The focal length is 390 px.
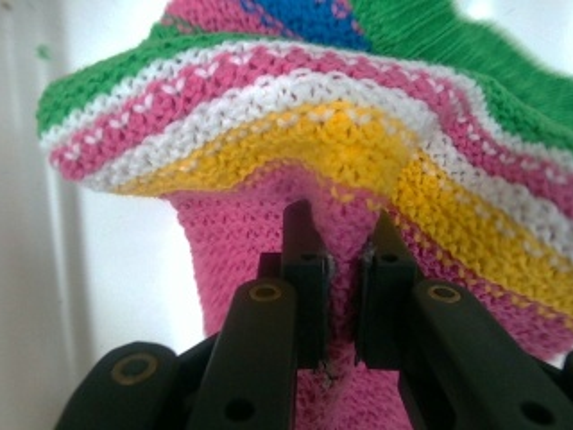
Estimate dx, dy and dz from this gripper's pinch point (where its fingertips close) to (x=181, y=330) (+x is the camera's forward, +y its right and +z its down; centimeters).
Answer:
(3.3, -5.0, 3.7)

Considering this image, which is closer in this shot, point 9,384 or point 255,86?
point 255,86

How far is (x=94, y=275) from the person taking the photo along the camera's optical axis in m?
0.142

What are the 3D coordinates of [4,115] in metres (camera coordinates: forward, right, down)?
(0.128, -0.092, -0.033)

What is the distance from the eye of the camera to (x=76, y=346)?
14.7 cm

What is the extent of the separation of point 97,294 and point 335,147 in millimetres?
109

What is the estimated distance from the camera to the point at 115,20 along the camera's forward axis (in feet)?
0.413

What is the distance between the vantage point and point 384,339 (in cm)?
7.8

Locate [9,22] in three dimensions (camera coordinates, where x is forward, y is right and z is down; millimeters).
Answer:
(126, -89, -62)

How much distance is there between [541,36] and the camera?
0.119m

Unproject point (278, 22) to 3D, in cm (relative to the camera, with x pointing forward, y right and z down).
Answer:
(10.1, -0.2, -5.0)

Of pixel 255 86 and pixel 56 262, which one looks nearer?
pixel 255 86

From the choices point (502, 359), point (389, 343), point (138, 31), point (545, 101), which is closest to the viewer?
point (502, 359)

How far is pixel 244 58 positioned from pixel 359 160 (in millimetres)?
32

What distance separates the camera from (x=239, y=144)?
0.085m

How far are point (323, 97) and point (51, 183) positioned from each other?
0.106 meters

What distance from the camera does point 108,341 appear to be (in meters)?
0.146

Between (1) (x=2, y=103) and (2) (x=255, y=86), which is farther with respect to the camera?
(1) (x=2, y=103)

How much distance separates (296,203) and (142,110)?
0.133ft

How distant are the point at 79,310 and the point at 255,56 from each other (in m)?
0.117

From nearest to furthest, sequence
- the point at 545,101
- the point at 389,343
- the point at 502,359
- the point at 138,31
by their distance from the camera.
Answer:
the point at 502,359 < the point at 389,343 < the point at 545,101 < the point at 138,31

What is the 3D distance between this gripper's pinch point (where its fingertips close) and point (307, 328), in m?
0.040

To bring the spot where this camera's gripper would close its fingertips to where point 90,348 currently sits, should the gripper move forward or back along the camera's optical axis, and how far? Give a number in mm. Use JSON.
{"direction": "forward", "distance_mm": 35}

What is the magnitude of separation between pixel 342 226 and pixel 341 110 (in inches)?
0.95

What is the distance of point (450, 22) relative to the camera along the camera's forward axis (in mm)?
100

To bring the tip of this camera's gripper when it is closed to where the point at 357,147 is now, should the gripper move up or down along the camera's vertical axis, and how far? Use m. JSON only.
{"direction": "up", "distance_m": 0.021}

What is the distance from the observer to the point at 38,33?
12.7 centimetres
